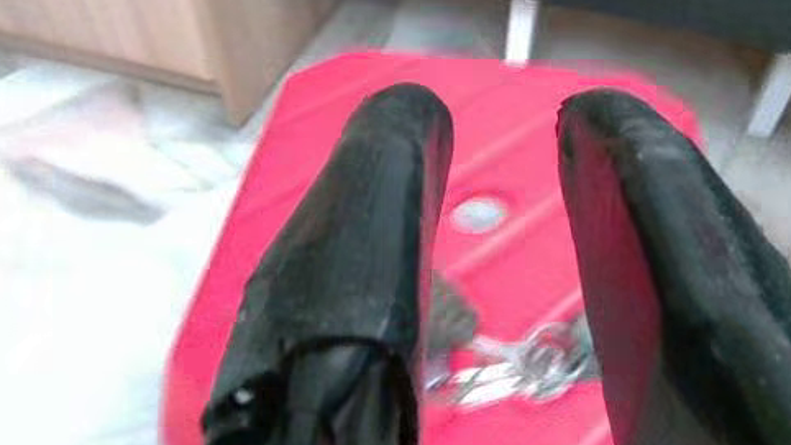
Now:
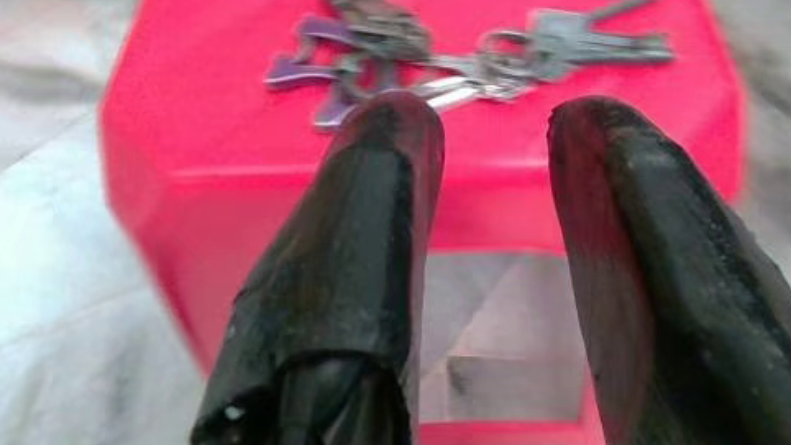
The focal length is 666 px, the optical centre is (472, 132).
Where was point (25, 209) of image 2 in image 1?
[58, 324]
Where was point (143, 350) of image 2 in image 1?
out of view
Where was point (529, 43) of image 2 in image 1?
[575, 340]
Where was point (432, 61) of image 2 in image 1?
[477, 345]
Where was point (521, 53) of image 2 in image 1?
[566, 347]
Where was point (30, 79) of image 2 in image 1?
[86, 190]
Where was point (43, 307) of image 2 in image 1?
[56, 433]
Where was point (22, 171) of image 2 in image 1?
[62, 283]
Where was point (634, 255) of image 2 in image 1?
on the gripper
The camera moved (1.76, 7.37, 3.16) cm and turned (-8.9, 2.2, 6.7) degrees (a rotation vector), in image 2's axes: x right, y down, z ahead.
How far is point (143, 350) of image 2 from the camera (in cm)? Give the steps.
Match in image 1: out of view, so can't triangulate
Depth ≈ 65.5 cm
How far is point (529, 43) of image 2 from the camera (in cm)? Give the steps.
Match in image 1: (575, 340)
Lens distortion: small
With the camera's turn undone = (575, 340) rotated by (8.9, -2.2, -6.7) degrees = (563, 219)
Parallax in y = 219 − 43 = 176 px
Pixels from centre = 219 − 132 = 87 px
Depth = (focal length × move down − pixels from centre × move ahead) ÷ parallax = (666 × 7.37 − 87 × 3.16) ÷ 176 = (4908.42 − 274.92) ÷ 176 = 4633.5 ÷ 176 = 26.3 cm
